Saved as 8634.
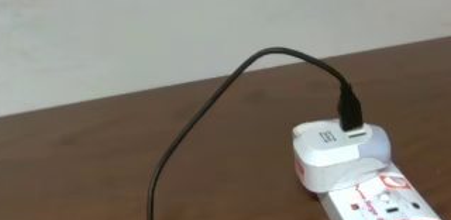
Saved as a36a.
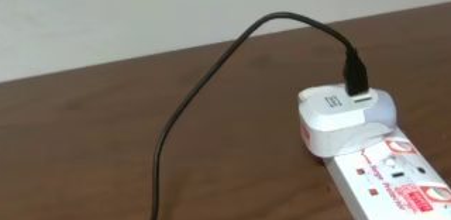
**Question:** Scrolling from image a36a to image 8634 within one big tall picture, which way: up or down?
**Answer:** Up

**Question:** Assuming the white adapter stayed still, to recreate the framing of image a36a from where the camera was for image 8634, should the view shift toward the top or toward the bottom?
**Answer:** Toward the bottom

